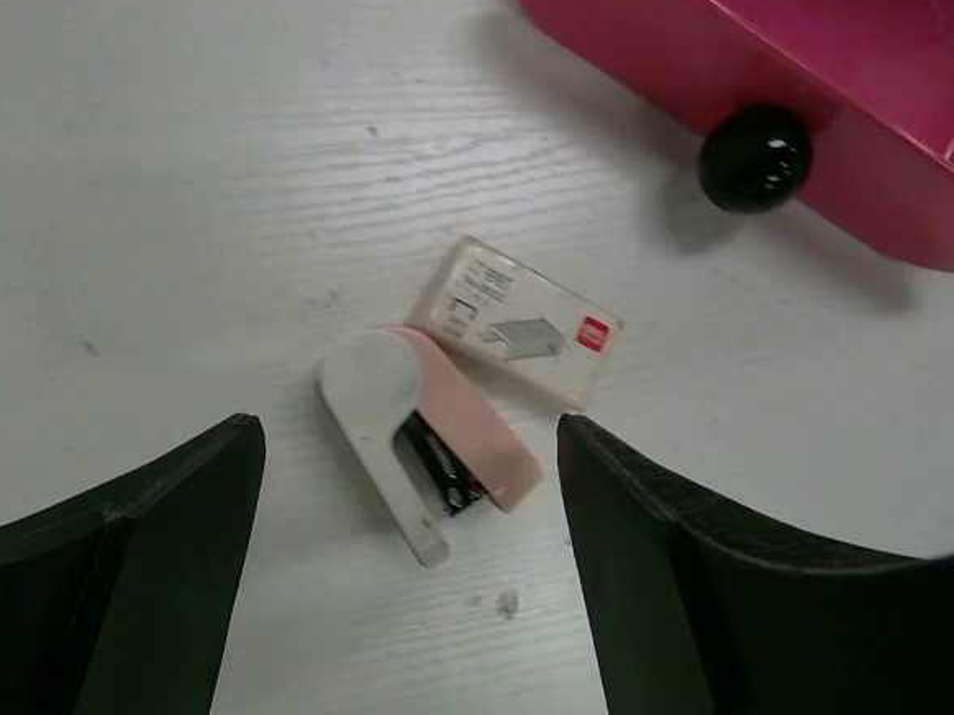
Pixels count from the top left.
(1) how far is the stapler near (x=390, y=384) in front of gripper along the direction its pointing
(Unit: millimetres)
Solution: About 16 millimetres.
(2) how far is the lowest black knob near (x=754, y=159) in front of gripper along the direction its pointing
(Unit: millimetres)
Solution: About 72 millimetres.
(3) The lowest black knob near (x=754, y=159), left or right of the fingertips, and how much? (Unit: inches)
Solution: About 3.7 inches to the right.
